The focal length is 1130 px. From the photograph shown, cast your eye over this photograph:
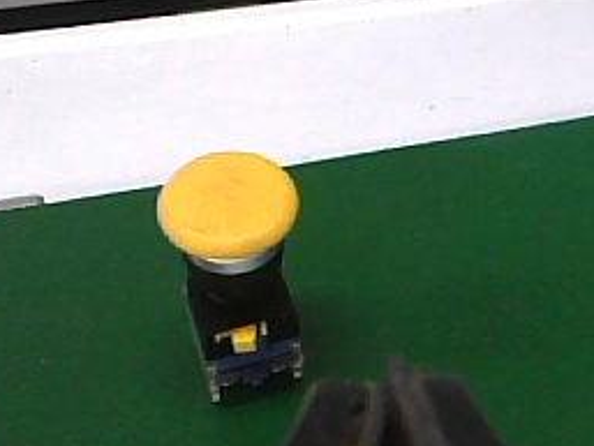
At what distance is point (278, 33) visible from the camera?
1.891ft

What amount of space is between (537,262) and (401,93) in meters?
0.182

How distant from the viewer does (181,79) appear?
55.4 cm

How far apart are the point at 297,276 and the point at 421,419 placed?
0.278 meters

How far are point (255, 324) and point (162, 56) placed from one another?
0.269 metres

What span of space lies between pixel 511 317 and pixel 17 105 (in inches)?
11.11

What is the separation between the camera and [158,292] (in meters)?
0.382

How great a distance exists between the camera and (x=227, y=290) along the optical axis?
0.315 m

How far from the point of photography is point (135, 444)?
34.4cm

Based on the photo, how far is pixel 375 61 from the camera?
560mm

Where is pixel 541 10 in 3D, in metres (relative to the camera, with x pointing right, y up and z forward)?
(0.128, 0.111, 0.581)

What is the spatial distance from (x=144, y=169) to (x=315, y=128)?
81 millimetres

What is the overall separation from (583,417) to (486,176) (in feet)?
0.340

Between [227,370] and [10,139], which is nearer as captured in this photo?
[227,370]

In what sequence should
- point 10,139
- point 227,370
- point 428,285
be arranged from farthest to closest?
point 10,139 > point 428,285 > point 227,370

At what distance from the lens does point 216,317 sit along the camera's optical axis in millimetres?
325

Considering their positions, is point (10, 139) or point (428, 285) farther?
point (10, 139)

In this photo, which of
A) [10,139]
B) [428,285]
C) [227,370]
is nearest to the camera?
[227,370]

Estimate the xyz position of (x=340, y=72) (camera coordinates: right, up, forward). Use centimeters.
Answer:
(2.2, 7.4, 55.5)

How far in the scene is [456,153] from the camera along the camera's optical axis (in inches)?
16.45

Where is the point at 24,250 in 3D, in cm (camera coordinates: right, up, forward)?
(-9.3, -0.9, 39.6)

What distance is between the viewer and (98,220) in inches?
15.88
